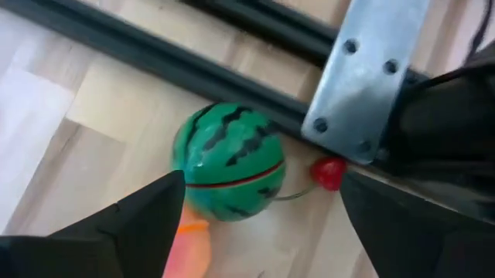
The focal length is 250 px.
Is the striped melon at 228,161 to the left or right of the cherry at 330,171 in the image?
A. right
B. left
B
Hey, if I nudge the gripper 7 centimetres forward, are the fingertips going to end up short of the cherry at 330,171?
A. No
B. Yes
A
